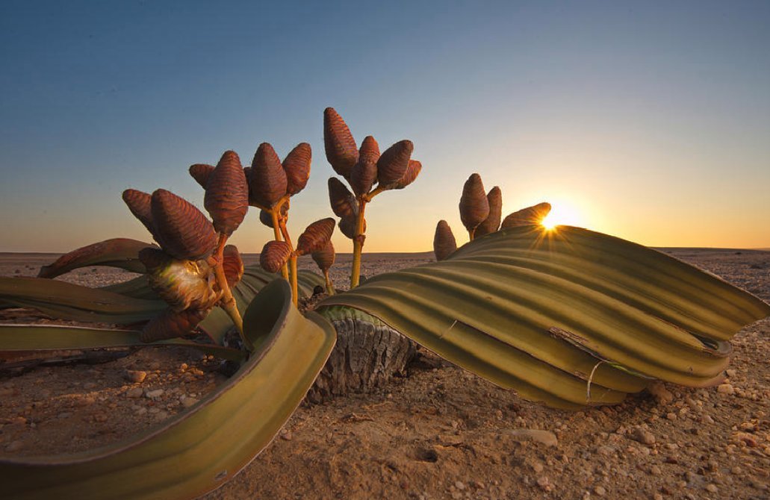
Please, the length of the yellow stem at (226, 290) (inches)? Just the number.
3.6
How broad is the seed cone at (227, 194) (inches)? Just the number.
1.2
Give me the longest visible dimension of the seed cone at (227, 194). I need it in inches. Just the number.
2.4
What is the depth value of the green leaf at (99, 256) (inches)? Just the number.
26.9
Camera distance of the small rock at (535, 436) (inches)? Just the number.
18.0
